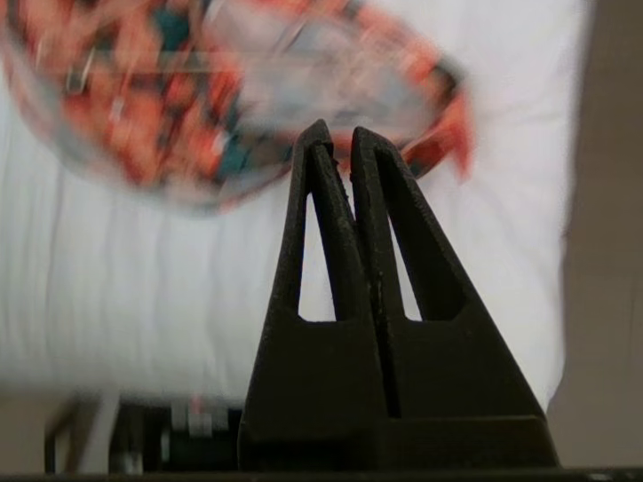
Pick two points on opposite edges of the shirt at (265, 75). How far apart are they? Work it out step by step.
True span ≈ 50.8 cm
Opposite edges: (7, 82), (458, 70)
Apparent span = √((458 - 7)² + (82 - 70)²) = 451 px
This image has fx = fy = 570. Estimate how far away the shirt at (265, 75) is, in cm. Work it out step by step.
Distance = focal length × true span / apparent span = 570 × 50.8 / 451 = 64.2 cm
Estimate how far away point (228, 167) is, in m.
0.565
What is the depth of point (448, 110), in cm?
56.6
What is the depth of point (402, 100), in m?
0.591
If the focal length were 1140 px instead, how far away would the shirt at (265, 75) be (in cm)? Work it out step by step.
Distance = focal length × true span / apparent span = 1140 × 50.8 / 451 = 128.4 cm
